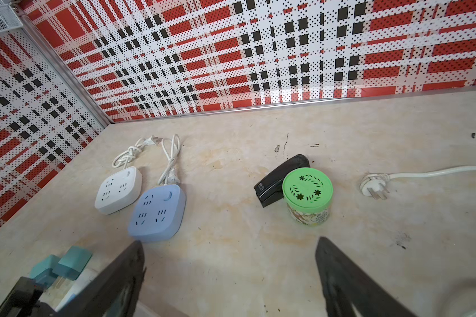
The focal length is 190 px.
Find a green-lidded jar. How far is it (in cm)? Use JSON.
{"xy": [307, 188], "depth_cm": 27.6}
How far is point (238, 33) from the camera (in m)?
0.493
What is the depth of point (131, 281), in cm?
8.2
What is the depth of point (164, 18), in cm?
51.4
